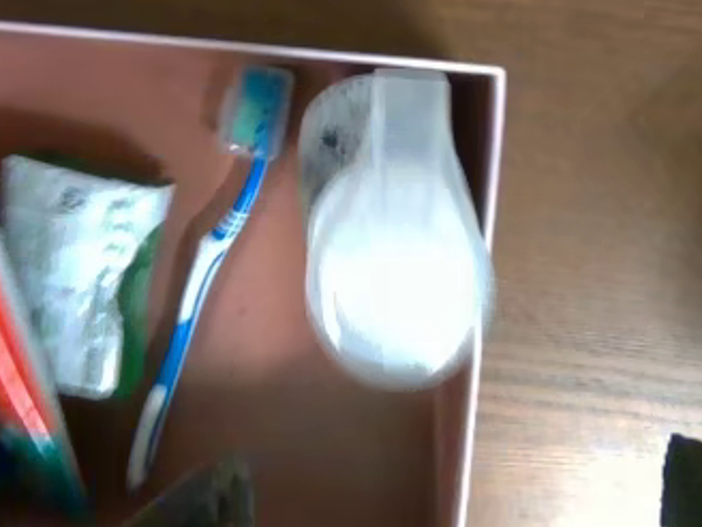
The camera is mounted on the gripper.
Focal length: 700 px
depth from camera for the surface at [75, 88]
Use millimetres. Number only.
284
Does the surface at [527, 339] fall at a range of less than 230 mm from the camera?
no
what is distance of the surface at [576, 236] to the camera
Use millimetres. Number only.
294
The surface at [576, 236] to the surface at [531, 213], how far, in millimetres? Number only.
23
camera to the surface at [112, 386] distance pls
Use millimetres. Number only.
285
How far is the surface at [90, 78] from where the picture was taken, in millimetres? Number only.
282
